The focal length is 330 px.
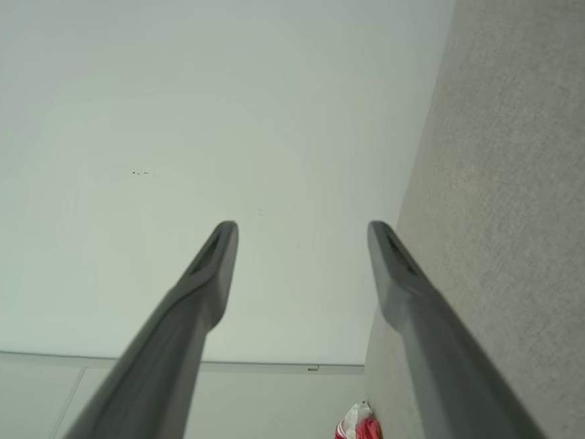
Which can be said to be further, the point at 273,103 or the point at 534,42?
the point at 273,103

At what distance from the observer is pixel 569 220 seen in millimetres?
164

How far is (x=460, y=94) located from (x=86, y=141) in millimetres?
703

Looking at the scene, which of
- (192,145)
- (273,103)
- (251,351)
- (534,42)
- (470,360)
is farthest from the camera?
(251,351)

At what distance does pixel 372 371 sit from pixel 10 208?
36.65 inches

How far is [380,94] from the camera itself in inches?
22.39

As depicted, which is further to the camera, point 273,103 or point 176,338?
point 273,103

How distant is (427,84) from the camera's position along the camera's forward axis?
0.551 meters

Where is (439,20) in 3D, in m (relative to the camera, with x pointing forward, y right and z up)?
(0.492, 0.233, 0.316)

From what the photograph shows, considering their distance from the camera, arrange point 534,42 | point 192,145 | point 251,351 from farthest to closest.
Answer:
1. point 251,351
2. point 192,145
3. point 534,42

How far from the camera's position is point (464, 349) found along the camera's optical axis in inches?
2.56

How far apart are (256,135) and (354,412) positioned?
1.833 feet

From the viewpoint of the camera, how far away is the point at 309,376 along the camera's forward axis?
1124mm

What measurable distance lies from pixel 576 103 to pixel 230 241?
189 mm

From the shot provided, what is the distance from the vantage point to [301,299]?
93.2 cm

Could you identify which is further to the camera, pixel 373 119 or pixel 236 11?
pixel 373 119

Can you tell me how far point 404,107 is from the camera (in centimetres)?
58.0

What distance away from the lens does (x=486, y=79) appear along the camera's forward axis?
0.791 feet

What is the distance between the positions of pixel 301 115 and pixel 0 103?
60.9 cm

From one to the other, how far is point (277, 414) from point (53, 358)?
79.9 cm

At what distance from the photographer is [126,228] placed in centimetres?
80.9

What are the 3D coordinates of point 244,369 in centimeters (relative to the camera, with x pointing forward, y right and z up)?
(114.4, -17.1, -52.7)

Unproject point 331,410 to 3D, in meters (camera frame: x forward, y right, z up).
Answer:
(1.039, 0.123, -0.614)
